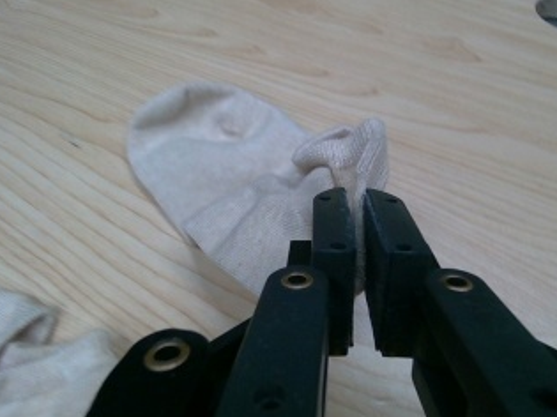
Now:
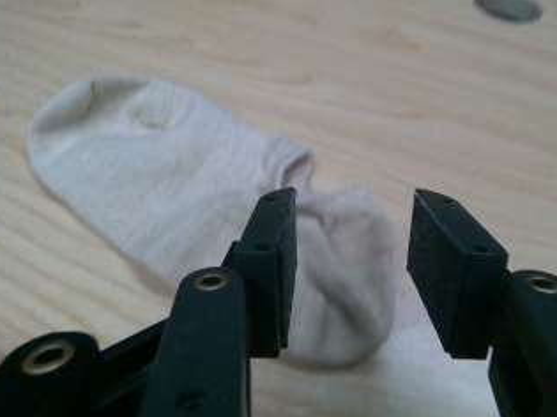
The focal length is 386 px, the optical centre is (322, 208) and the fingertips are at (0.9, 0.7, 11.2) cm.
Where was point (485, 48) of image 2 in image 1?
[547, 59]
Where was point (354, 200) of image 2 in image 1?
[422, 212]
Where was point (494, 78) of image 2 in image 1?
[556, 92]
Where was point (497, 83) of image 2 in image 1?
out of view
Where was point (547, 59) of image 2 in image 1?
out of view
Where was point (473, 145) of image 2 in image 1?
[535, 162]
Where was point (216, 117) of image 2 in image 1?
[291, 128]
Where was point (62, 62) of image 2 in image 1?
[147, 71]
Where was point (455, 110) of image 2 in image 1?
[518, 125]
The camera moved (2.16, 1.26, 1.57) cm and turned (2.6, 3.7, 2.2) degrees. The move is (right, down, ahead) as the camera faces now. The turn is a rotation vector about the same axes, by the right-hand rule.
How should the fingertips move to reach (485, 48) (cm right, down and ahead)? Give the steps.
Match in image 1: (547, 59)
Lens distortion: small
Corrected for the turn = (547, 59) rotated by (-2.6, -3.7, -2.2) degrees = (506, 76)
Shift in y = 76 − 48 = 28 px
Pixels from centre = 76 − 208 = -132 px
Depth = (focal length × move down − pixels from centre × move ahead) ÷ shift = (386 × 1.26 − (-132) × 1.57) ÷ 28 = (486.36 − (-207.24)) ÷ 28 = 693.6 ÷ 28 = 24.8 cm
Right of the camera = (x − centre x) × depth ÷ focal length = (485 − 322) × 24.8 ÷ 386 = 10.5 cm
Down from the camera = (y − centre y) × depth ÷ focal length = (48 − 208) × 24.8 ÷ 386 = -10.3 cm
Offset = (right, down, depth) − fingertips = (10.5, -10.3, 24.8) − (0.9, 0.7, 11.2) = (9.6, -11.0, 13.6) cm
Between the fingers? no
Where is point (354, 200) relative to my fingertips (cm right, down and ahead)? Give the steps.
Match in image 1: (422, 212)
Lens distortion: small
Corrected for the turn = (422, 212) rotated by (-2.6, -3.7, -2.2) degrees = (396, 226)
Shift in x = 396 − 354 = 42 px
Pixels from centre = 396 − 322 = 74 px
Depth = (focal length × move right − pixels from centre × move ahead) ÷ shift = (386 × 2.16 − 74 × 1.57) ÷ 42 = (833.76 − 116.18) ÷ 42 = 717.58 ÷ 42 = 17.1 cm
Right of the camera = (x − centre x) × depth ÷ focal length = (354 − 322) × 17.1 ÷ 386 = 1.4 cm
Down from the camera = (y − centre y) × depth ÷ focal length = (200 − 208) × 17.1 ÷ 386 = -0.4 cm
Offset = (right, down, depth) − fingertips = (1.4, -0.4, 17.1) − (0.9, 0.7, 11.2) = (0.5, -1.1, 5.9) cm
Between the fingers? no
